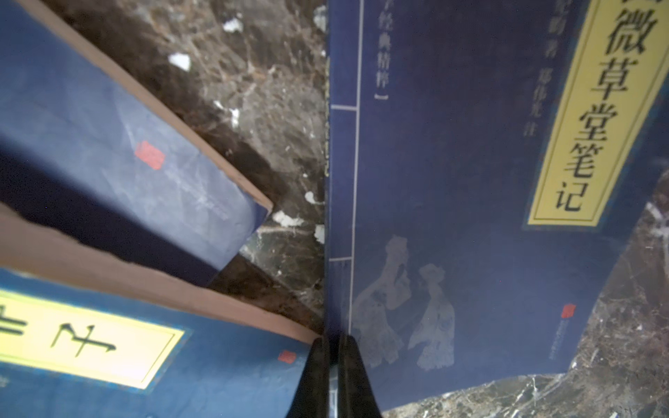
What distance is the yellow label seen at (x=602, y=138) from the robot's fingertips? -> 13.1 centimetres.
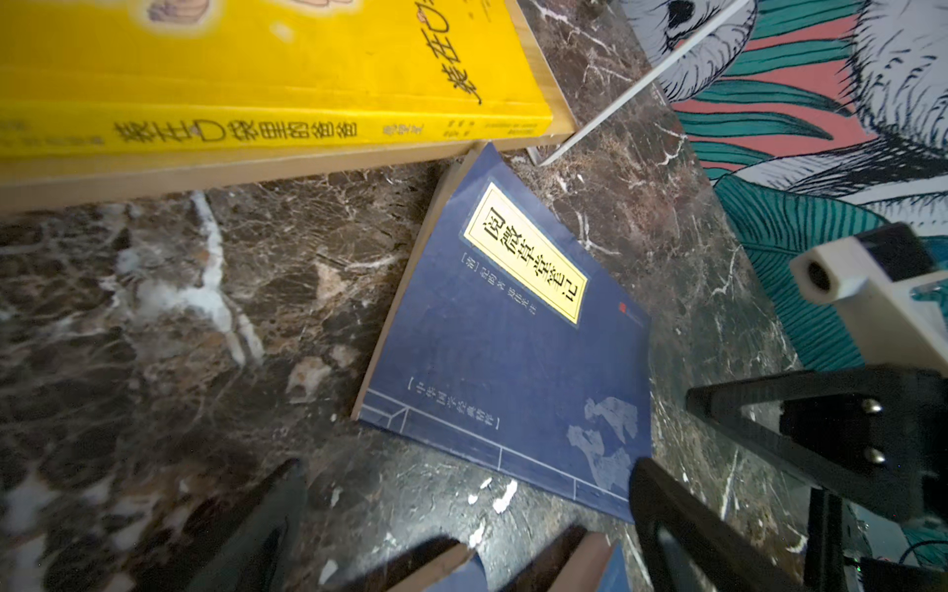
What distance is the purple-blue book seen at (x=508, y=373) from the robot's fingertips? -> 7.1 centimetres.
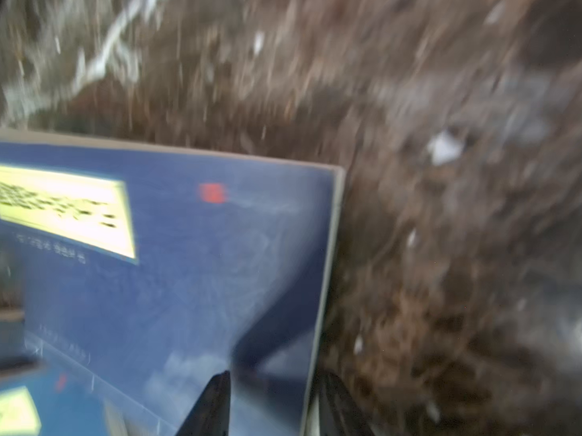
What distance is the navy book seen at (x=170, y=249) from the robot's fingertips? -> 5.9 centimetres.
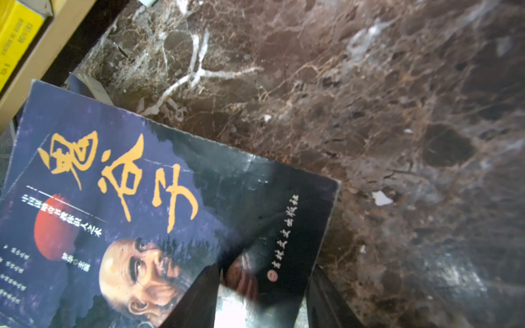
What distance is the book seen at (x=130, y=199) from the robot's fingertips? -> 8.6 centimetres.
